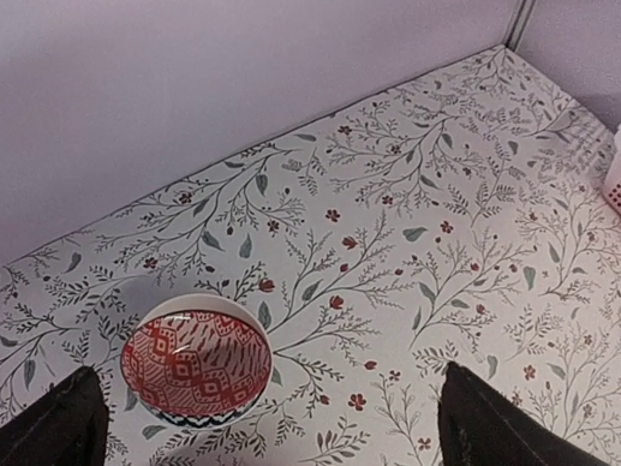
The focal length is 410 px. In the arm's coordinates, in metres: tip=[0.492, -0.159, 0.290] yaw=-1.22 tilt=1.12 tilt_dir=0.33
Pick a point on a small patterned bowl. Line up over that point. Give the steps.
Small patterned bowl: pixel (196, 360)
Going straight down, the gripper lands at: (261, 445)
Offset right in the image ≈ -0.060 m
Offset up in the image ≈ 0.074 m
Image right, in the arm's axes = (cos(yaw), sin(yaw)) = (cos(-1.22), sin(-1.22)) = (0.344, -0.939)
Image up, in the arm's axes = (-sin(yaw), cos(yaw)) = (0.939, 0.344)
Move = offset right · image right + offset up · image up = -0.060 · (0.344, -0.939) + 0.074 · (0.939, 0.344) = (0.049, 0.082) m
New position = tip + move = (0.492, -0.159) + (0.049, 0.082) = (0.541, -0.077) m
Distance to move = √(0.049² + 0.082²) = 0.096 m
Lined up already (within 0.02 m)? 0.096 ≥ 0.02, so no
